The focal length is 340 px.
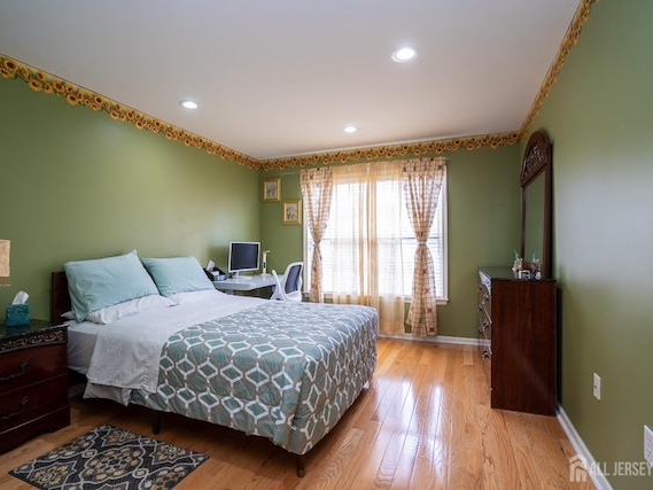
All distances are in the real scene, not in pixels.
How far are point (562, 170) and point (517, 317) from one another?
1.07 metres

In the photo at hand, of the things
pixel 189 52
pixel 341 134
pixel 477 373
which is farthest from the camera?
pixel 341 134

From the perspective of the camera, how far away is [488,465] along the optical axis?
186cm

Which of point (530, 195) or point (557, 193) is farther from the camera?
point (530, 195)

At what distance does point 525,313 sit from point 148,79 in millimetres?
3355

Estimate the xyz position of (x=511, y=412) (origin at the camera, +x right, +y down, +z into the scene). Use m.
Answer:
(1.34, 1.22, 2.46)

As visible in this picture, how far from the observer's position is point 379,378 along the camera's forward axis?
312 cm

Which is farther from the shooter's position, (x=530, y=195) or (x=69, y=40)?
(x=530, y=195)

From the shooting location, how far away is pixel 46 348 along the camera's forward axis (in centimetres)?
212

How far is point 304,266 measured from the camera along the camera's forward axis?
495 centimetres

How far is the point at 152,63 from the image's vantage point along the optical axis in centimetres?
241

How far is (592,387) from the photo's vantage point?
1.81m

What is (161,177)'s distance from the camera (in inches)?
139

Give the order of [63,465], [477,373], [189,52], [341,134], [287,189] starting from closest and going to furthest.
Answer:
[63,465], [189,52], [477,373], [341,134], [287,189]

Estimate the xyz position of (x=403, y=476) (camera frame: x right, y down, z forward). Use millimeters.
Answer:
(402, 1215, 1770)

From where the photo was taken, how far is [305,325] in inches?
91.6

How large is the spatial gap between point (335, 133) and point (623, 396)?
3369 mm

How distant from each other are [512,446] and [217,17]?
3.07 m

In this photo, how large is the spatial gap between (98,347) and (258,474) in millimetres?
1386

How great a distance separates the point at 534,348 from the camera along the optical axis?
7.97 ft

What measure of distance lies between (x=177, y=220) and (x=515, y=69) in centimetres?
344

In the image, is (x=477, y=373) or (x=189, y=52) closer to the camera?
(x=189, y=52)

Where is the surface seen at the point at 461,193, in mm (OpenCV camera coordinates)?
(1655, -632, 4140)
